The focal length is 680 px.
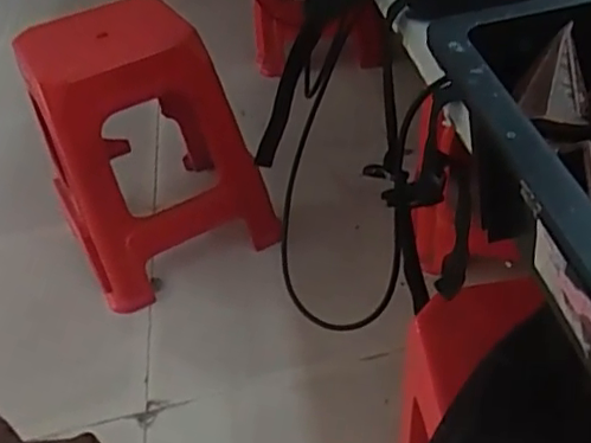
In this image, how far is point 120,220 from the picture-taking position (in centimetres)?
131.4

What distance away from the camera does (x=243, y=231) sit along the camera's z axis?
1440 millimetres

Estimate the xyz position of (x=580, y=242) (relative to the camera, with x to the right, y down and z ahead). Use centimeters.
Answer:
(9.4, 0.7, 21.7)

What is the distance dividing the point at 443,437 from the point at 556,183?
37.3cm

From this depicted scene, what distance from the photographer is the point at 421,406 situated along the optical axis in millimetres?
700

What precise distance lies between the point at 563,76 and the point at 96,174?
3.390 ft

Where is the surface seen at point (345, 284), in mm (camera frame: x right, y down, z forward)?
(110, 139, 1495)

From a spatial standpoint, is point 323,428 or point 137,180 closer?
point 323,428

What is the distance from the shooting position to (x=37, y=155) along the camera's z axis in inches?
80.20

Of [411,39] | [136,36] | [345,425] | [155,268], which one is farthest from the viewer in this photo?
[155,268]

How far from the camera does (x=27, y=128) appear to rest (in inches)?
79.53

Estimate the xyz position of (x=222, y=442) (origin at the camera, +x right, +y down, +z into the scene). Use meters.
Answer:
(-0.125, 0.384, 1.210)

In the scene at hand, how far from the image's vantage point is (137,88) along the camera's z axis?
1.23 m

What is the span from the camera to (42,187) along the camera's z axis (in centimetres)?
204.5

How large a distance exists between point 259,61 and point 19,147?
0.73 meters

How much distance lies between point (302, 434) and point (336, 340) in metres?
0.17

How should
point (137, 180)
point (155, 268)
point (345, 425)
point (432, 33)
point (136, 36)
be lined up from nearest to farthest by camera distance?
1. point (432, 33)
2. point (345, 425)
3. point (136, 36)
4. point (155, 268)
5. point (137, 180)

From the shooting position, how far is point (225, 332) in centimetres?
128.7

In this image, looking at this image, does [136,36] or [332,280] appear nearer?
[136,36]

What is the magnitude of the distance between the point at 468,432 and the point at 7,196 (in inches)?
73.28

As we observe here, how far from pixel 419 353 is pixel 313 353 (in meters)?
0.56

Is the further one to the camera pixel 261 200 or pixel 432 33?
pixel 261 200

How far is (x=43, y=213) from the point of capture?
81.99 inches
